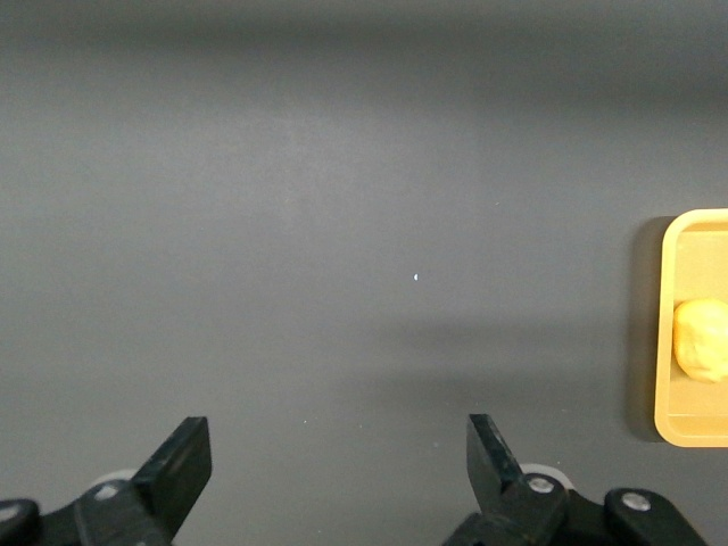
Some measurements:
* **the surface at 337,526 camera depth:** 54.1 centimetres
* **the surface at 416,489 depth (from camera):** 53.3 centimetres
* **lens-to-surface at 183,369 distance:** 52.7 centimetres
* **the surface at 7,230 ↔ the surface at 214,50 distance:** 32.4 centimetres
* **the surface at 214,50 observed depth:** 48.8 centimetres
* **the surface at 342,117 depth from viewpoint:** 49.0 centimetres
